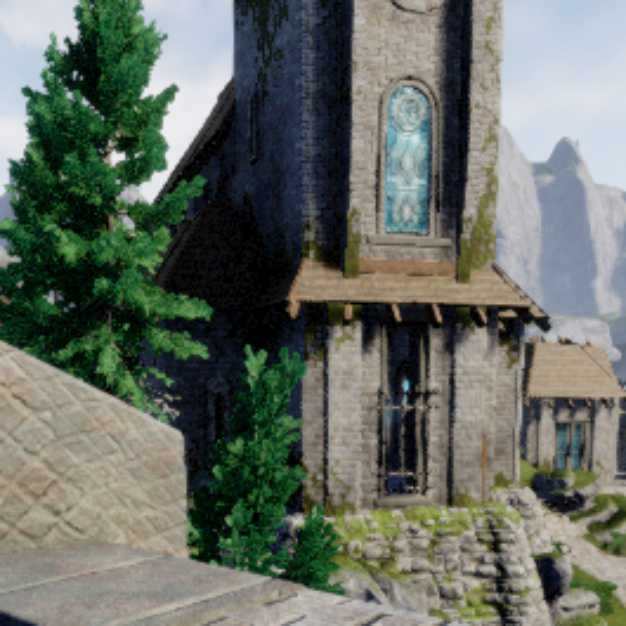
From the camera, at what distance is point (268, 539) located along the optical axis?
8.20m

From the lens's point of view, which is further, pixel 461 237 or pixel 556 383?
pixel 556 383

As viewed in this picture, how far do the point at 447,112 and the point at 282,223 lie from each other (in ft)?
17.0

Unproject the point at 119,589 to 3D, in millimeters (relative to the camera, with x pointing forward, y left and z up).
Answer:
(2557, 703, -994)

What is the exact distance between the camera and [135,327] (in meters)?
17.3

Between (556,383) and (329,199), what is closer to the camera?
(329,199)

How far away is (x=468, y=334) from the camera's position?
2182cm

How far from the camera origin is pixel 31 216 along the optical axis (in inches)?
826

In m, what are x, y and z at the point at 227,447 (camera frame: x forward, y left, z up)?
(8.32, 0.96, -1.51)

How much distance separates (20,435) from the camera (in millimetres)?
3250

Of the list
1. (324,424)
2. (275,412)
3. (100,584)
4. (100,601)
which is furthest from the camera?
(324,424)

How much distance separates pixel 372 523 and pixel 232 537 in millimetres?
12847

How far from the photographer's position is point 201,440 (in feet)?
71.8

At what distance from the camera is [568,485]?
129ft

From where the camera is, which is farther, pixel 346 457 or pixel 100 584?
pixel 346 457

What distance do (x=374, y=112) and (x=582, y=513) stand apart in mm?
25974

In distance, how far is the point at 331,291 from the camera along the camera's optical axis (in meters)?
20.2

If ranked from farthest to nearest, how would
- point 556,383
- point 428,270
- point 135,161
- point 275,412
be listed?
point 556,383
point 428,270
point 135,161
point 275,412

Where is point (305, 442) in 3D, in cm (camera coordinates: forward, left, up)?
(1992, 20, -348)

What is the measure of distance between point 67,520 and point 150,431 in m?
0.66

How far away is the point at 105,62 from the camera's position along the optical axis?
16756 mm

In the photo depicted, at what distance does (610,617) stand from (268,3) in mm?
22248

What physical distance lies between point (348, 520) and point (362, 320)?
5.38 meters
